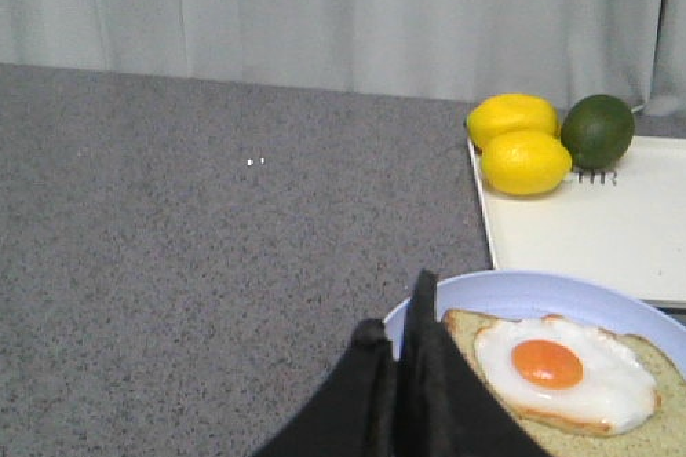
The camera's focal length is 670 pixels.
Prompt: With an aperture of 5 inches, is the gripper too narrow for the lime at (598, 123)?
[A] No [B] Yes
Response: A

Prompt: The lime doesn't move. Which direction in the frame, up or down, does the bread have to travel to reach it?
[A] up [B] down
Response: A

Prompt: to bring the bread to the lime, closer to camera or farther from camera?
[A] farther [B] closer
Response: A

